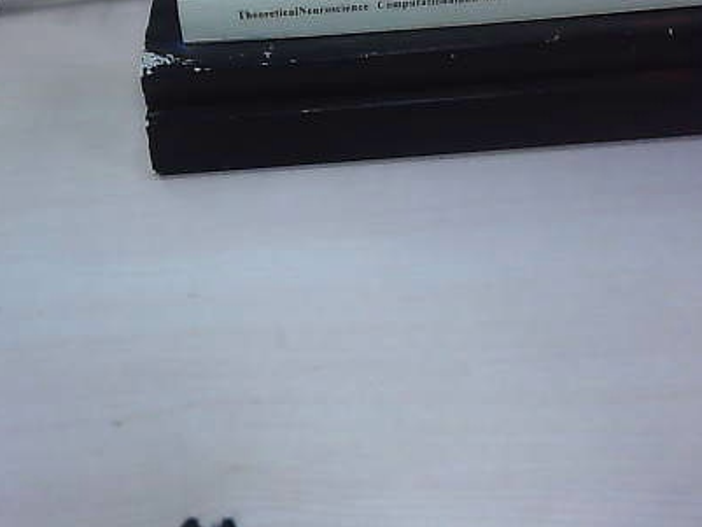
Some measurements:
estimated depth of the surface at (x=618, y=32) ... 0.361 m.
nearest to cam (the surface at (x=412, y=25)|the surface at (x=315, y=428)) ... The surface at (x=315, y=428).
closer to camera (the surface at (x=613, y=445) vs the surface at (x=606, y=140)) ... The surface at (x=613, y=445).
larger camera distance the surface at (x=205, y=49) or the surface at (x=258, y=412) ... The surface at (x=205, y=49).
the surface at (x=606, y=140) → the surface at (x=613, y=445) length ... 0.173 m.
